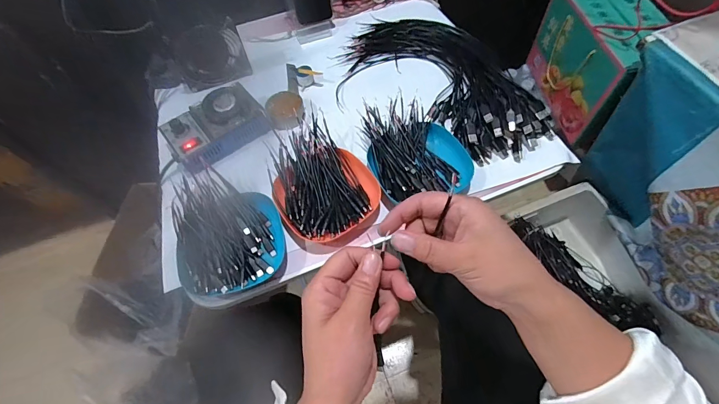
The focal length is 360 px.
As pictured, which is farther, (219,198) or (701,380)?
(701,380)

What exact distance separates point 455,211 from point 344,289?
109mm

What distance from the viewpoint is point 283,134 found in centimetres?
53.2

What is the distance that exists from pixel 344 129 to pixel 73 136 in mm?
706

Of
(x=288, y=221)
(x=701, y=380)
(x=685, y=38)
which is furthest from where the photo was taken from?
(x=701, y=380)

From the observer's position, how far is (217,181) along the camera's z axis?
1.669 ft

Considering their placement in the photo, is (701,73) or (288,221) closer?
(288,221)

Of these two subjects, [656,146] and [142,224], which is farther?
[142,224]

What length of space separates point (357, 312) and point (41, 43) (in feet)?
2.658

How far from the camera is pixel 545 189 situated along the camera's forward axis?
1.096 metres

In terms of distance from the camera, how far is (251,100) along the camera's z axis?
57.9 cm

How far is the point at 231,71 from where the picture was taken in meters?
0.660

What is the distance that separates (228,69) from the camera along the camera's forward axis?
0.658m

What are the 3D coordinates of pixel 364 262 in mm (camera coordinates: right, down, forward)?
(4, 49, 287)

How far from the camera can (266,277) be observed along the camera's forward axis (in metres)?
0.466

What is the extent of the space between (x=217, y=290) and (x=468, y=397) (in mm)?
338

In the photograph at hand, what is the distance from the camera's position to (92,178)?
3.237 feet

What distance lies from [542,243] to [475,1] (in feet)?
2.159

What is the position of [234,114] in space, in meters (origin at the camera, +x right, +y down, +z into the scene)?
(-0.200, -0.139, 0.568)

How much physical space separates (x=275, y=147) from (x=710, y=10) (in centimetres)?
79.1

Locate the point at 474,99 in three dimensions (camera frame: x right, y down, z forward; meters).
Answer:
(0.186, -0.165, 0.573)

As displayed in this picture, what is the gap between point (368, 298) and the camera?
27.3 centimetres

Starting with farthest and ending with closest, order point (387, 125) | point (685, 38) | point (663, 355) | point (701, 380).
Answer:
point (701, 380) → point (685, 38) → point (387, 125) → point (663, 355)
